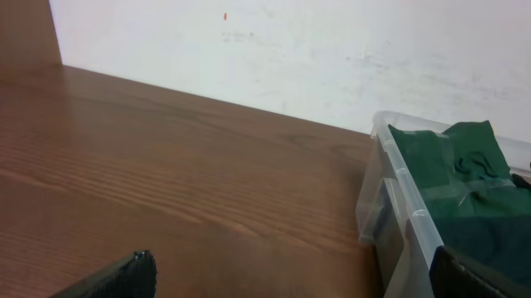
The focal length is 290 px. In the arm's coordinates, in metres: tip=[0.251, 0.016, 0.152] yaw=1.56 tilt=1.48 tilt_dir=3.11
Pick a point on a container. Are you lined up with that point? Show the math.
Container: at (383, 209)
Where the gripper would land if lowered vertically: below the picture
Error right in the picture ≈ 0.127 m
Error up in the picture ≈ 0.169 m
Picture right, in the arm's axes = (cos(yaw), sin(yaw)) = (cos(1.56), sin(1.56)) = (0.011, 1.000)
Picture up, in the arm's axes = (-sin(yaw), cos(yaw)) = (-1.000, 0.011)
Move = error right · picture right + error up · picture up = 0.127 · (0.011, 1.000) + 0.169 · (-1.000, 0.011) = (-0.168, 0.129) m
Target = tip + move = (0.251, 0.016) + (-0.168, 0.129) = (0.083, 0.145) m
Distance to move = √((-0.168)² + 0.129²) = 0.212 m
Lined up (within 0.02 m)? 0.212 ≥ 0.02, so no
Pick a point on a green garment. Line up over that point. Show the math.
Green garment: at (454, 159)
Where the gripper would land if lowered vertically: below the picture
Error right in the picture ≈ 0.186 m
Error up in the picture ≈ 0.190 m
Picture right, in the arm's axes = (cos(yaw), sin(yaw)) = (cos(1.56), sin(1.56)) = (0.011, 1.000)
Picture up, in the arm's axes = (-sin(yaw), cos(yaw)) = (-1.000, 0.011)
Move = error right · picture right + error up · picture up = 0.186 · (0.011, 1.000) + 0.190 · (-1.000, 0.011) = (-0.188, 0.188) m
Target = tip + move = (0.251, 0.016) + (-0.188, 0.188) = (0.063, 0.204) m
Distance to move = √((-0.188)² + 0.188²) = 0.266 m
Lined up already (within 0.02 m)? 0.266 ≥ 0.02, so no
